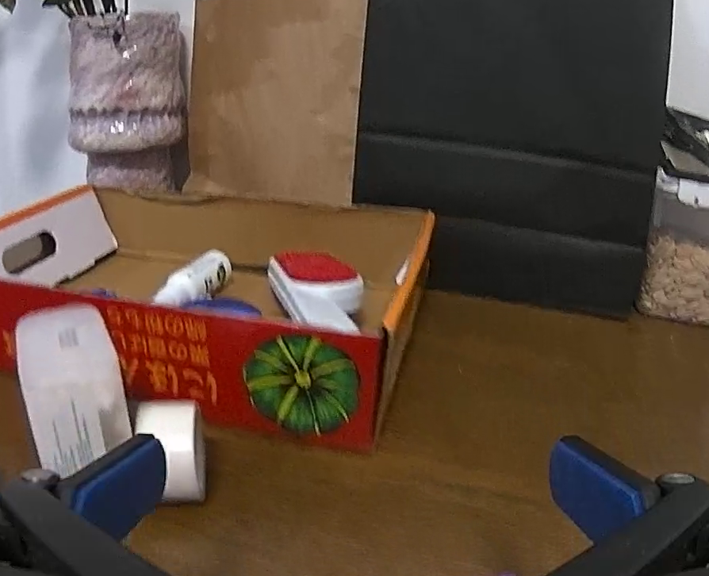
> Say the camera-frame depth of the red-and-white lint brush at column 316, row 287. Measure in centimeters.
Approximately 38.0 cm
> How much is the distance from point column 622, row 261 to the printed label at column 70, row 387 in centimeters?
Approximately 41.7 cm
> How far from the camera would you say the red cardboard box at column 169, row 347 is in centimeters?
Approximately 29.3 cm
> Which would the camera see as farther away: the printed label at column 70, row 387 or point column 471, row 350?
Point column 471, row 350
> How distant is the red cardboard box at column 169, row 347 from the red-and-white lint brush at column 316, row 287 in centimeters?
Approximately 11.6 cm
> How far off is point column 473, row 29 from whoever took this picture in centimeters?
Approximately 43.8 cm
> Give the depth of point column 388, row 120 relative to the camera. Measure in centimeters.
Approximately 48.2 cm
